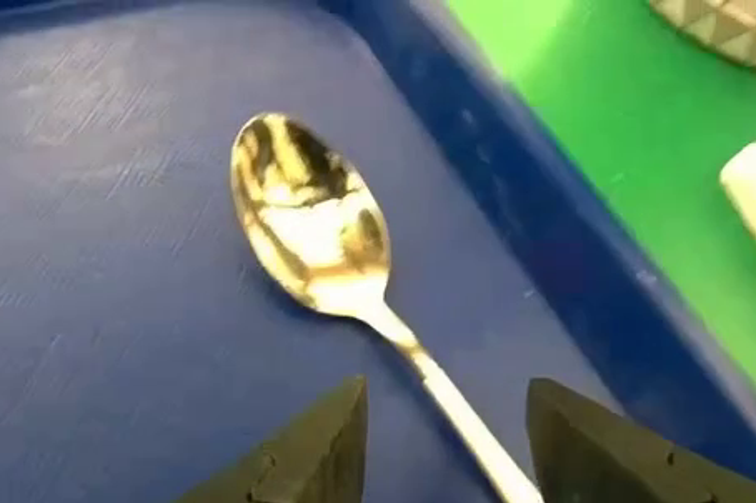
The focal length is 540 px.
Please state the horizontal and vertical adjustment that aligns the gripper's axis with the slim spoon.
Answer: left: 36 millimeters, up: 28 millimeters
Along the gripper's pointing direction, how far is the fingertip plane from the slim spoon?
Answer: 54 millimeters
